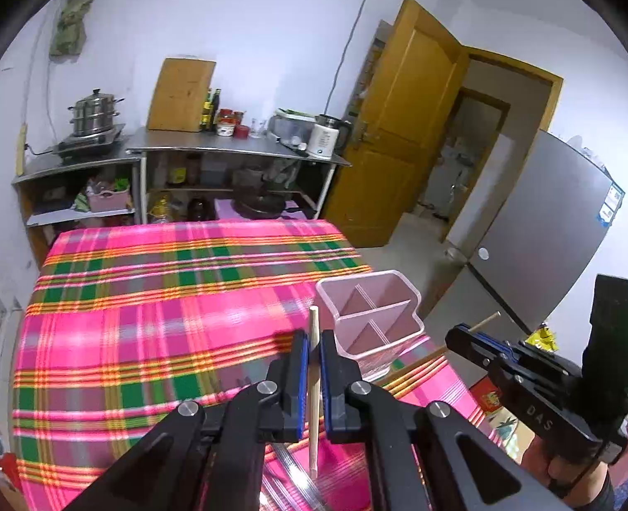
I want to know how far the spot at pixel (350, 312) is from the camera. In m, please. approximately 0.359 meters
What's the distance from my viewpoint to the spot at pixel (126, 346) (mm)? approximately 275 millimeters
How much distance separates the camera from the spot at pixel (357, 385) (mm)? approximately 77 millimeters
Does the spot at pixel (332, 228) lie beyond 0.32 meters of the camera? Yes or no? yes
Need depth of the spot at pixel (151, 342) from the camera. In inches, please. approximately 11.7 inches
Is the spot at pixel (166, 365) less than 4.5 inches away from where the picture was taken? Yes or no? no
